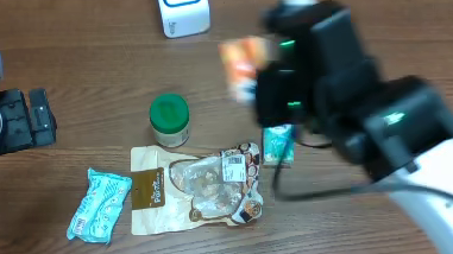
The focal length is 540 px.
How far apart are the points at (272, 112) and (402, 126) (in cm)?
18.9
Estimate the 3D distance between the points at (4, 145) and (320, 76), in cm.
35.3
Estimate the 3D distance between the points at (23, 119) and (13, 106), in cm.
1.8
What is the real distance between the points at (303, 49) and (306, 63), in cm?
1.4
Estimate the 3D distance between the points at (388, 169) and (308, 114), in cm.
12.1
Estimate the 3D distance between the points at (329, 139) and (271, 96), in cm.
14.0
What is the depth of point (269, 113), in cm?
59.4
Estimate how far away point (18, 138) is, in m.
0.608
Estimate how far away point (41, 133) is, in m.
0.630
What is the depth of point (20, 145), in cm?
60.8
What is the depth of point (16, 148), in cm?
61.4
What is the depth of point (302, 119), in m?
0.557
